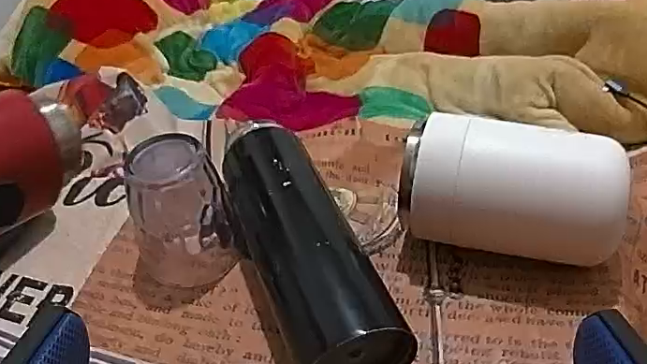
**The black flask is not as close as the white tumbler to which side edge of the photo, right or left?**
Right

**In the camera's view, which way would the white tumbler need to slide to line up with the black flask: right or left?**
Left

